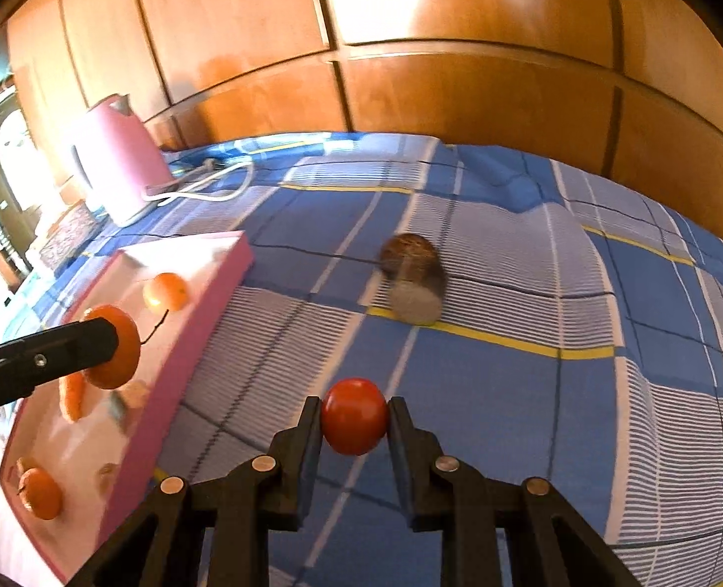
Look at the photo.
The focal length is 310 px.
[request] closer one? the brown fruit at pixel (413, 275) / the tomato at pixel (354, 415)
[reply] the tomato
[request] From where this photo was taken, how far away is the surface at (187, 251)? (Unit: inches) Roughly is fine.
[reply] 10 in
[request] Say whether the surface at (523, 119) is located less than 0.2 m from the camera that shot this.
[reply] no
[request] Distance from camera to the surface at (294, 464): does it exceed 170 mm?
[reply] no
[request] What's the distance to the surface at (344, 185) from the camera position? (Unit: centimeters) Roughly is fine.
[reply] 33 cm
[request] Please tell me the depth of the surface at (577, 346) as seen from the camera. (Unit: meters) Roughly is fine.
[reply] 0.15 m
